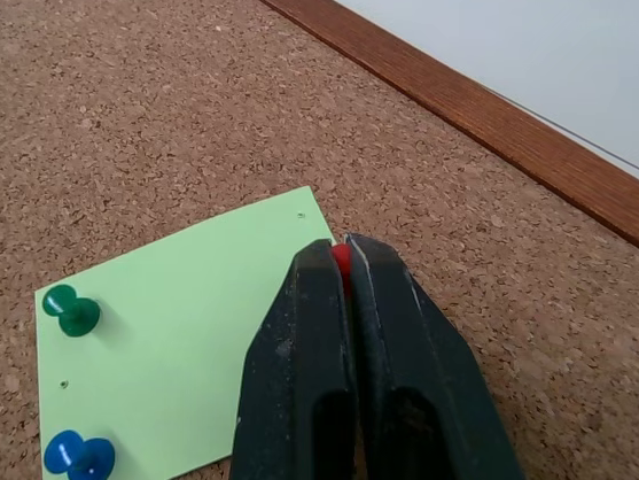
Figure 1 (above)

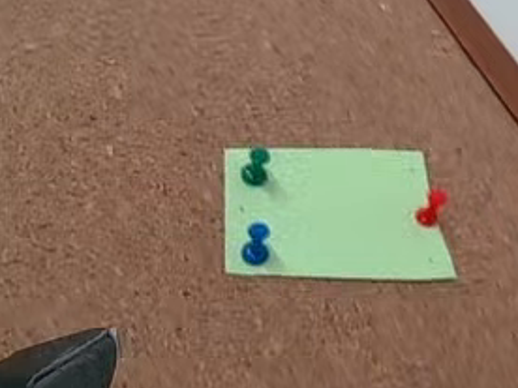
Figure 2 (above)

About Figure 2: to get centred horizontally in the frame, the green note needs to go left.
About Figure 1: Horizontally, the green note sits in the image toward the left.
